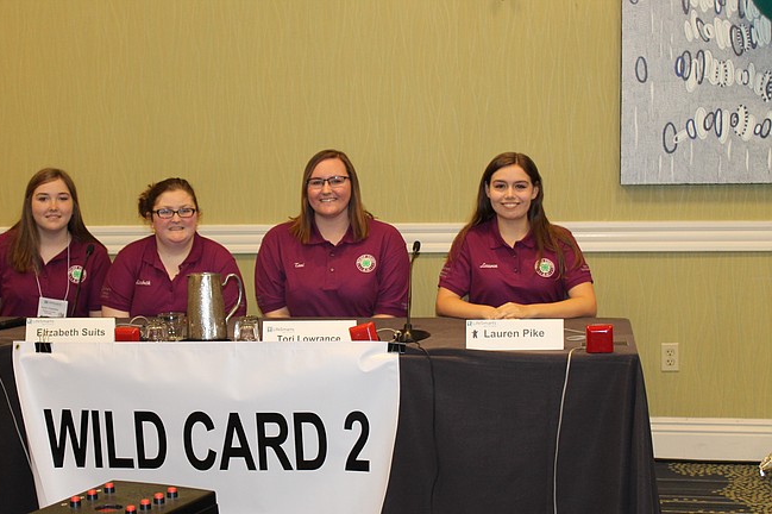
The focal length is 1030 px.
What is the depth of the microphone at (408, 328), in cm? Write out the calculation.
Opposite edges: (420, 241), (401, 343)
Physical size across the view ≈ 28.4 cm
Size in the image = √((420 − 401)² + (343 − 241)²) = 104 px
Depth = focal length × physical size ÷ size in the image = 1030 × 28.4 ÷ 104 = 281.3 cm
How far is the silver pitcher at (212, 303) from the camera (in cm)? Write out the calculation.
Opposite edges: (215, 273), (215, 341)
Physical size across the view ≈ 18.6 cm
Size in the image = 341 − 273 = 68 px
Depth = focal length × physical size ÷ size in the image = 1030 × 18.6 ÷ 68 = 281.7 cm
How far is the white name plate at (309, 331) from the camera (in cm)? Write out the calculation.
Opposite edges: (262, 331), (349, 331)
Physical size across the view ≈ 23.3 cm
Size in the image = 349 − 262 = 87 px
Depth = focal length × physical size ÷ size in the image = 1030 × 23.3 ÷ 87 = 275.9 cm
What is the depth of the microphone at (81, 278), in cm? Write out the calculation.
Opposite edges: (91, 244), (71, 311)
Physical size across the view ≈ 24.7 cm
Size in the image = √((91 − 71)² + (311 − 244)²) = 70 px
Depth = focal length × physical size ÷ size in the image = 1030 × 24.7 ÷ 70 = 363.4 cm
